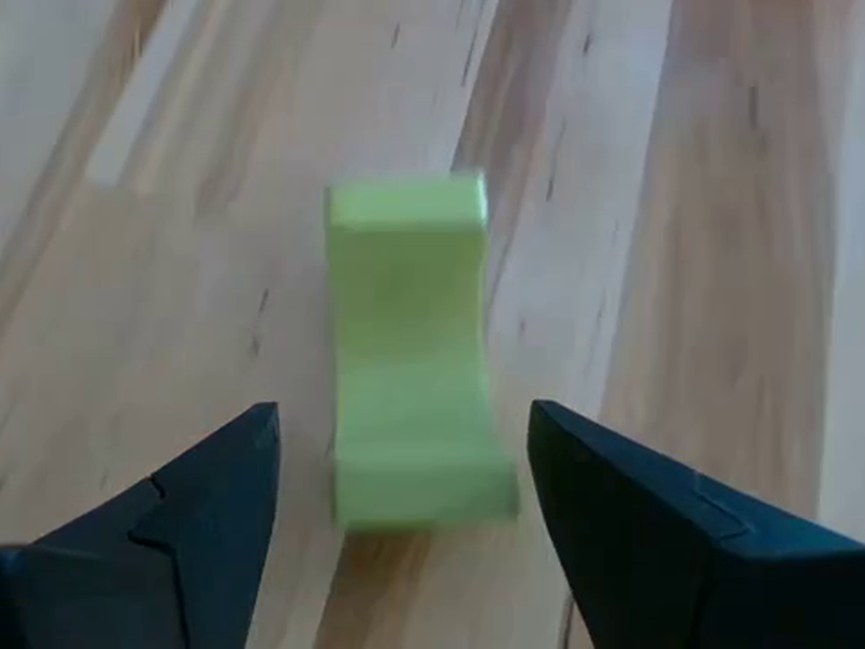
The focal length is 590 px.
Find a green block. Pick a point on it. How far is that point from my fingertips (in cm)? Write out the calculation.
Where the fingertips would meet: at (411, 426), depth ≈ 10.9 cm
Green block: at (426, 471), depth ≈ 9.5 cm
Ahead = object depth − fingertip depth = 9.5 − 10.9 = -1.4 cm
Right of the fingertips ≈ 0.1 cm
Down from the fingertips ≈ 0.5 cm
Total distance = √(ahead² + right² + down²) = √((-1.4)² + 0.1² + 0.5²) = 1.5 cm
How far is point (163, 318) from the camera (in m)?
0.131
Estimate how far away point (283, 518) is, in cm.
11.6
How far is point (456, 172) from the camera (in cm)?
13.9
